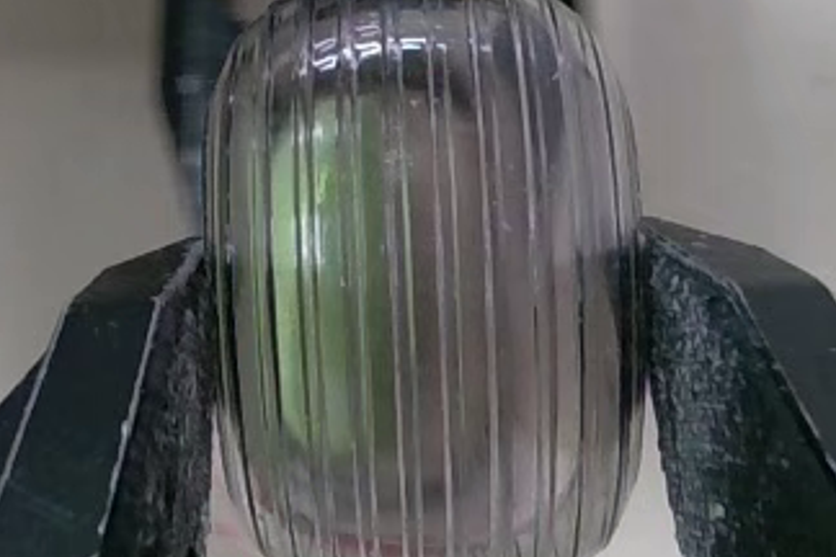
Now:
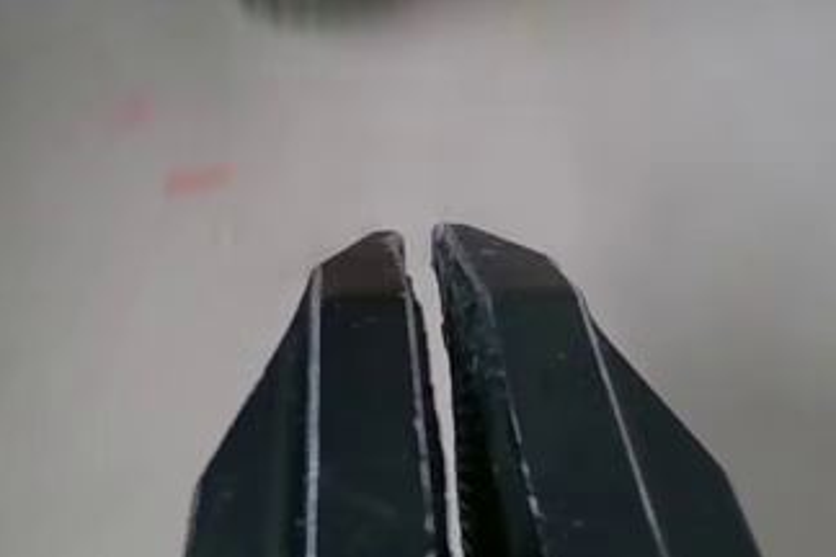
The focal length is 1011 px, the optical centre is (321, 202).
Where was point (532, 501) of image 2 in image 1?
on the gripper
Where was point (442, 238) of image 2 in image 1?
on the gripper
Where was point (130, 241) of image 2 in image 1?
out of view
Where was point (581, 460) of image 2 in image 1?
on the gripper
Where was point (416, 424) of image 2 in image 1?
on the gripper
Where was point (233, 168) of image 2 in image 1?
hidden
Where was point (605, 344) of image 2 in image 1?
on the gripper
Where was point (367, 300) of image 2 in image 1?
on the gripper
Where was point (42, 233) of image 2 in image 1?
hidden
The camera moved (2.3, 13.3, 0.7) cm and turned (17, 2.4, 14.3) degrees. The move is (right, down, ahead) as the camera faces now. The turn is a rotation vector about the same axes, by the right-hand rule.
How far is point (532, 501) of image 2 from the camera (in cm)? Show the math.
In image 1: it moves with the camera, so can't triangulate
Depth ~ 6.2 cm
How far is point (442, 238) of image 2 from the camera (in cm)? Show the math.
In image 1: it moves with the camera, so can't triangulate
Depth ~ 9.5 cm
